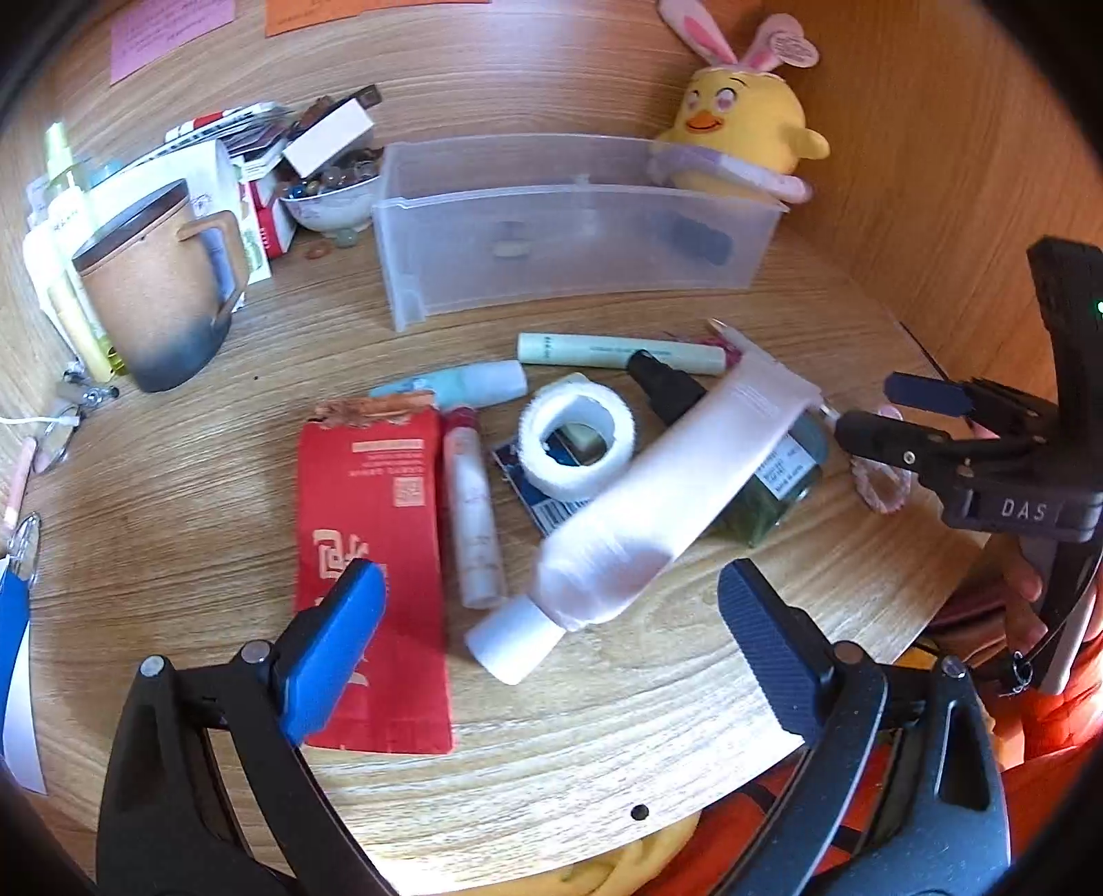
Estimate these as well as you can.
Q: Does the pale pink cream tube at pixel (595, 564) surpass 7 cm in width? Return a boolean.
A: false
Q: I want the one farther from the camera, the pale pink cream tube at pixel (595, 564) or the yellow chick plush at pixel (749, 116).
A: the yellow chick plush
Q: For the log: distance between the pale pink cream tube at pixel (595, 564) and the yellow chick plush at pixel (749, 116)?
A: 405 mm
